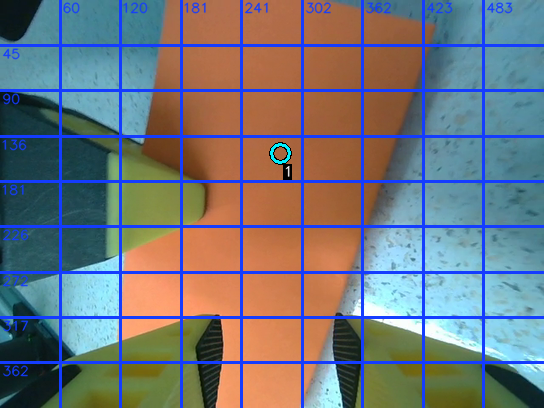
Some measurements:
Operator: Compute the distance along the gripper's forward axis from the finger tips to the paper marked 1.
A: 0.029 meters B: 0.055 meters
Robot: B
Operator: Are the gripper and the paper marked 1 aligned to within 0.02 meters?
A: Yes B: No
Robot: B
